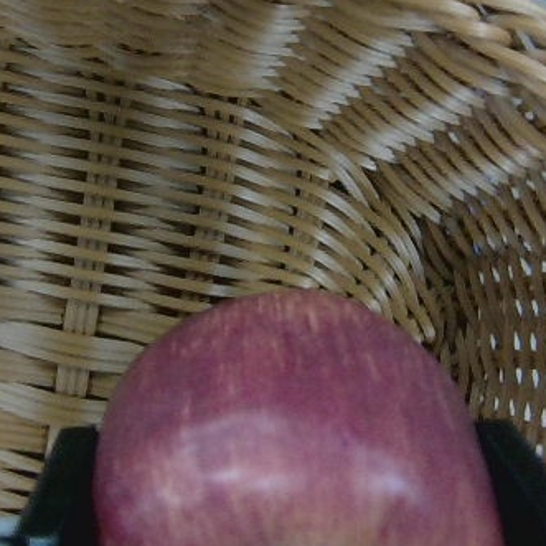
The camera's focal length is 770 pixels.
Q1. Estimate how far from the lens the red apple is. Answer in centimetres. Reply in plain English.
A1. The distance between the lens and the red apple is 14.2 centimeters.

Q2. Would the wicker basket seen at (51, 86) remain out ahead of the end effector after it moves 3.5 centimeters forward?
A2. Yes

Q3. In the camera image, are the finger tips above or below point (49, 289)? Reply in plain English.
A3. In the camera image, the finger tips are below point (49, 289).

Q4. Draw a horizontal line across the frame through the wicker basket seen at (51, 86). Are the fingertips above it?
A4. No.

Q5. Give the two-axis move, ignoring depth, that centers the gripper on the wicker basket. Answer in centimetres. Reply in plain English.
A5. Aligning the claw with the wicker basket in the gripper frame takes 5.9 centimeters to the left and 7.7 centimeters up.

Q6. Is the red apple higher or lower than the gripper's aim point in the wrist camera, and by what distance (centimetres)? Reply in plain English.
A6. Seen from the wrist camera, the red apple sits off the gripper axis vertically, at 1.2 centimeters up.

